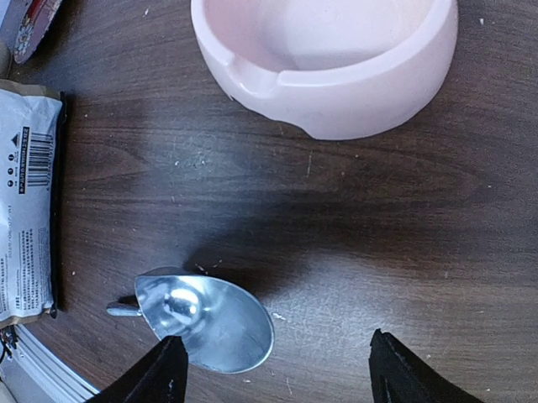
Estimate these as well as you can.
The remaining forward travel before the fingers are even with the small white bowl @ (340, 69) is 5.6cm.
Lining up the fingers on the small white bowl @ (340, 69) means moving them 2.6cm to the right and 9.3cm up.
